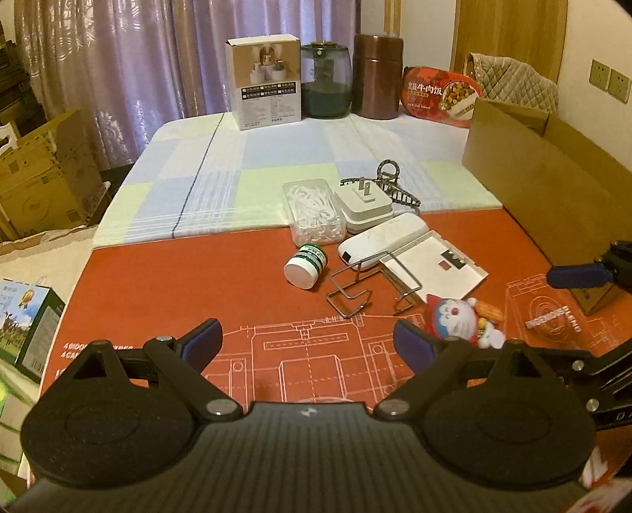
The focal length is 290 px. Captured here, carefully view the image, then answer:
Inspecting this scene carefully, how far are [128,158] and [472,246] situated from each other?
1.715 metres

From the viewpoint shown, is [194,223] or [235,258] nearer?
[235,258]

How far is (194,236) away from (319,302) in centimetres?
17.2

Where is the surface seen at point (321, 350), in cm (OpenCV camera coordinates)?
(1.0, 8.0, 22.9)

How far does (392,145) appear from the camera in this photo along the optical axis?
1.627 feet

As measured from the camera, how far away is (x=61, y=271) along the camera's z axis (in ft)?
2.115

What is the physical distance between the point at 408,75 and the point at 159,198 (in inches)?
22.71

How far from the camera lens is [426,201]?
37.2 cm

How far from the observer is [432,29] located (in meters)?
0.621

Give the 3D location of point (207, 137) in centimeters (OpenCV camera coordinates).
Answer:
(-20.3, -22.8, 53.3)

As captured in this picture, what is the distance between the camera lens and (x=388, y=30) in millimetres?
832

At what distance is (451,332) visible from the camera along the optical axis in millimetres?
194

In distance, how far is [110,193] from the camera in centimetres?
111.0

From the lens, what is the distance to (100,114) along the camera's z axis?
116.3 cm

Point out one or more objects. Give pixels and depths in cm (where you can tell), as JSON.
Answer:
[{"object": "clear box", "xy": [314, 211]}, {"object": "white case", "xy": [381, 243], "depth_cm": 29.7}, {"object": "dark glass jar", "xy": [326, 81]}, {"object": "red food pack", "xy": [441, 95], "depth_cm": 55.9}, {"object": "brown canister", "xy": [377, 77], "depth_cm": 52.8}, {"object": "wire rack", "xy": [356, 288]}]

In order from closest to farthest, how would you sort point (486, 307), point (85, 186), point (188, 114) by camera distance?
1. point (486, 307)
2. point (85, 186)
3. point (188, 114)

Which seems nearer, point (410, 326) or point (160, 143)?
point (410, 326)

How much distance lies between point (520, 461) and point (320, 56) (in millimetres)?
616
